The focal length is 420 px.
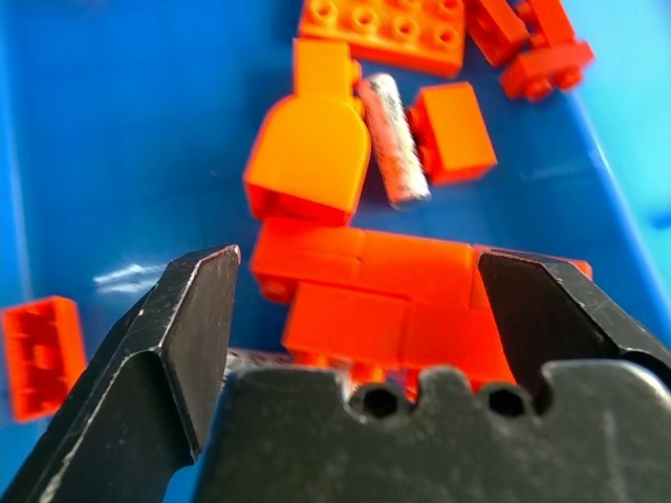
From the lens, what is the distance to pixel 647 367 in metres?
0.060

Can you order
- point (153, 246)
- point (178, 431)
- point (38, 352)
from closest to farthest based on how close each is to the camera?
point (178, 431)
point (38, 352)
point (153, 246)

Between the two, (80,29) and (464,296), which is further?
(80,29)

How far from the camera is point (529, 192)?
5.67 inches

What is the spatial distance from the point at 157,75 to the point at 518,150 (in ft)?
0.442

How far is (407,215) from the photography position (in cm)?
14.1

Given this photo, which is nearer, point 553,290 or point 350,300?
point 553,290

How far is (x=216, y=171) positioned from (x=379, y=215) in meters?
0.058

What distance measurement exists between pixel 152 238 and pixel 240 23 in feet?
0.296

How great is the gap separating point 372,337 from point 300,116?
2.51 inches

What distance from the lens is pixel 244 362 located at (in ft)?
0.414

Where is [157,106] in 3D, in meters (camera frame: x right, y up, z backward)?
(-0.062, 0.052, -0.148)

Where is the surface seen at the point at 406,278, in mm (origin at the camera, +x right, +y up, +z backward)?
(21, -8, -114)

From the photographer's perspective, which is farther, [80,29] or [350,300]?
[80,29]

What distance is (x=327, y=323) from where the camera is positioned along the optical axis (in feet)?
0.358

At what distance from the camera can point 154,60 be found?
153 millimetres

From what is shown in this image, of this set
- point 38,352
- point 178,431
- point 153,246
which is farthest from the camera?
point 153,246

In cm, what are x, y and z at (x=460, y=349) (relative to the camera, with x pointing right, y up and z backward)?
(3.4, -2.6, -10.7)

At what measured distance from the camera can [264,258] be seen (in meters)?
0.114

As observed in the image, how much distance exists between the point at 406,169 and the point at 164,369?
0.316 feet

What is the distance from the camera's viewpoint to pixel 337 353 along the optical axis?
10.7cm

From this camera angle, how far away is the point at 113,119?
14.5 centimetres

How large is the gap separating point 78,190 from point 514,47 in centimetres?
16.0
